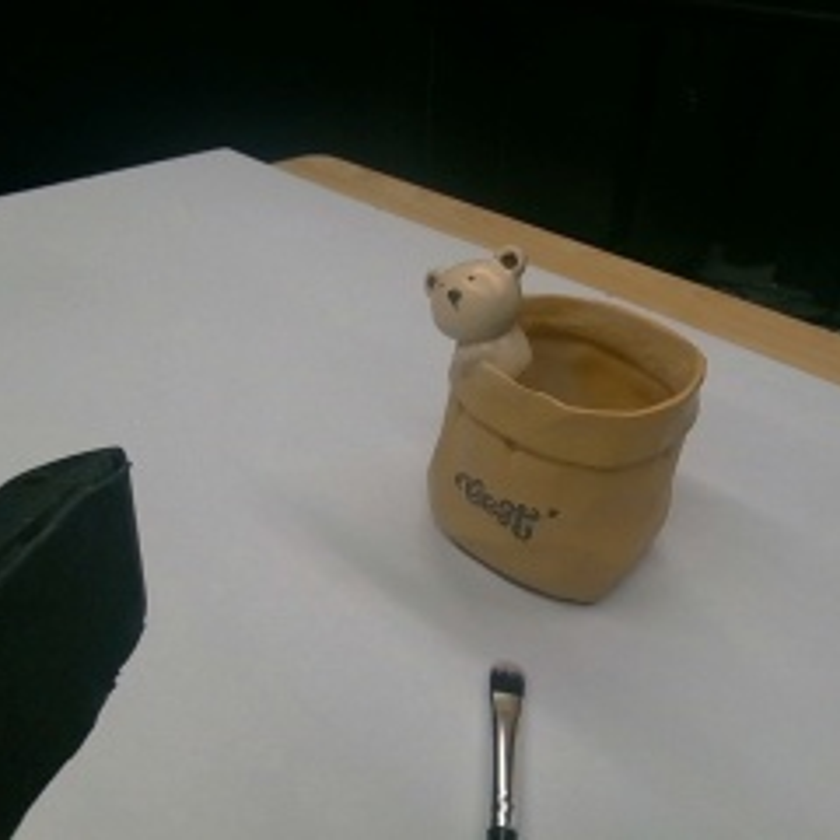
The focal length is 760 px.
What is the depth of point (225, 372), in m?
0.37
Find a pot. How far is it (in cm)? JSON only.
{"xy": [561, 453], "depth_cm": 21.9}
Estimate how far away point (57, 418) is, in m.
0.33
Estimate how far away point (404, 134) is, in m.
1.42
